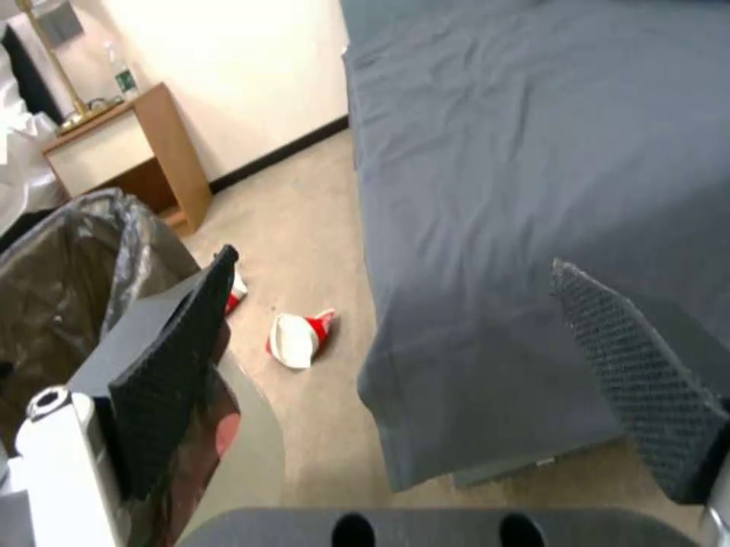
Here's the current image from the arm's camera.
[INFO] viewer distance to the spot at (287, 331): 744 mm
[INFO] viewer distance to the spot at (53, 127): 1428 mm
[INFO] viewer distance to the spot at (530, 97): 482 mm
